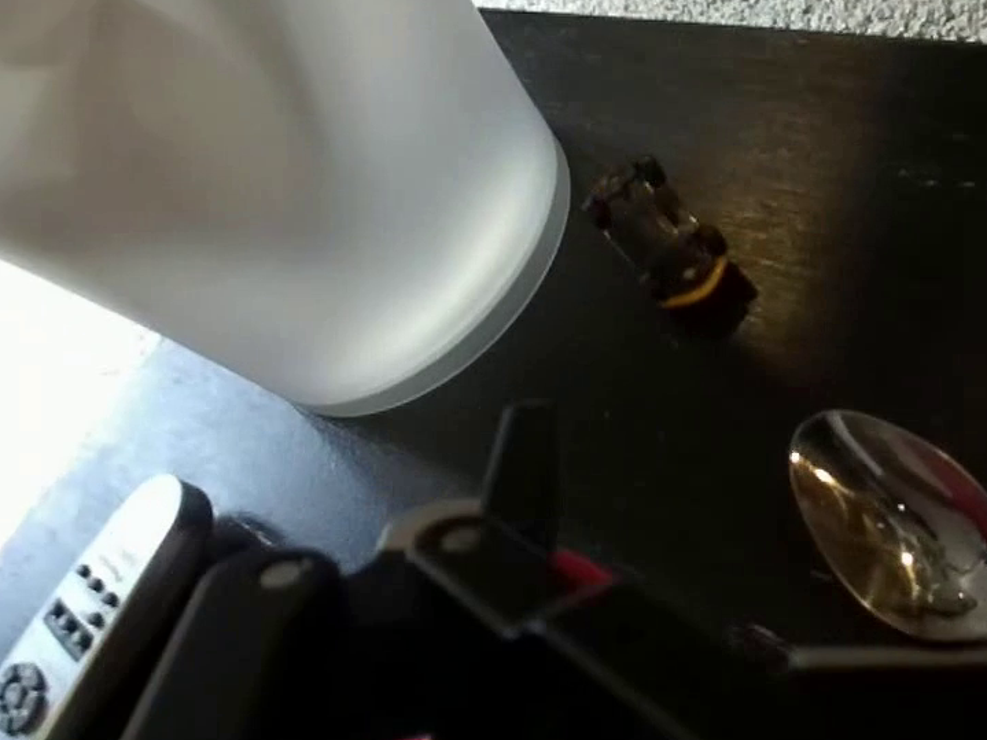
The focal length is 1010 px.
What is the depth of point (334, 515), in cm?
37.0
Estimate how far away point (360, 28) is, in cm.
30.2
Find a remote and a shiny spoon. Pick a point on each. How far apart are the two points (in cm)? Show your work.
Remote: pixel (56, 652), depth ~ 35.8 cm
Shiny spoon: pixel (901, 532), depth ~ 25.4 cm
Offset across the image ~ 28.1 cm
Depth offset = 35.8 - 25.4 = 10.4 cm
Distance = sqrt(offset across the image**2 + depth offset**2) = sqrt(28.1**2 + 10.4**2) = 30.0 cm
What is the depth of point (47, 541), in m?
0.435
